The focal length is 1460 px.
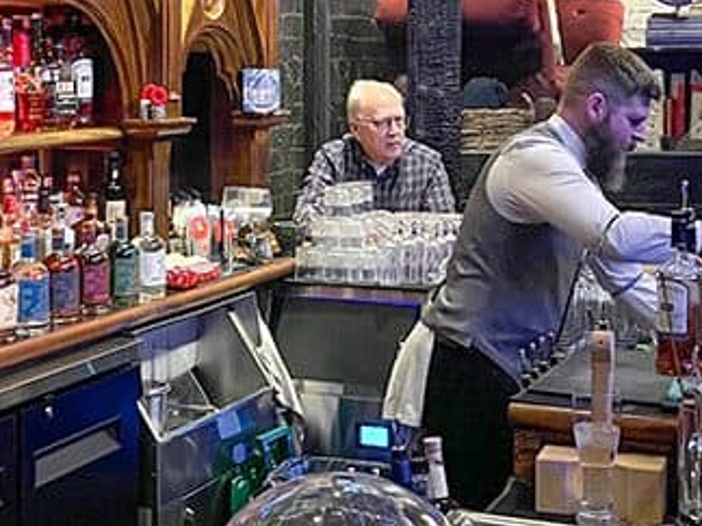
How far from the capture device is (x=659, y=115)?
22.4 ft

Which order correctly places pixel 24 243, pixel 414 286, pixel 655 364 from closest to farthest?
1. pixel 655 364
2. pixel 24 243
3. pixel 414 286

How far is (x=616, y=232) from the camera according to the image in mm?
3752

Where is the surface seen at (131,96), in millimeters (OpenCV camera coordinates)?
(-660, -502, 4404)

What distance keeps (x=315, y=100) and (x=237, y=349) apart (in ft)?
5.70

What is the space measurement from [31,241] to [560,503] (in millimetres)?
1768

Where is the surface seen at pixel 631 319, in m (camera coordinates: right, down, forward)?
(0.78, 0.16, 4.05)

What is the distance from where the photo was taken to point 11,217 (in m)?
4.01

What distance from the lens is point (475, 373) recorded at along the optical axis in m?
4.00

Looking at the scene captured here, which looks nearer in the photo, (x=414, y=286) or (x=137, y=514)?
(x=137, y=514)

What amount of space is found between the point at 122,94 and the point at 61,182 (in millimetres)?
340

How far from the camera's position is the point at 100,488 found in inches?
150

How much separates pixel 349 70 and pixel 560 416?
3.82 metres

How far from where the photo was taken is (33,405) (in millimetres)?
3505

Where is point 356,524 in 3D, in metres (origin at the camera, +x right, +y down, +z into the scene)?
(0.01, 0.27, 1.51)

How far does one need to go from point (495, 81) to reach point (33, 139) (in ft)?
9.77

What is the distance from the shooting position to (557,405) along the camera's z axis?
3009 mm

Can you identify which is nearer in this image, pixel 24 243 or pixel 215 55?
pixel 24 243

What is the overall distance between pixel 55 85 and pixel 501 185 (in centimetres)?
134

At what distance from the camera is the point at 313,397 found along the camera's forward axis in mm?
5002

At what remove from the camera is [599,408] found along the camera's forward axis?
2.70 m

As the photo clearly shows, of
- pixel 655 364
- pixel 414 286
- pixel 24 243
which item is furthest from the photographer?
pixel 414 286
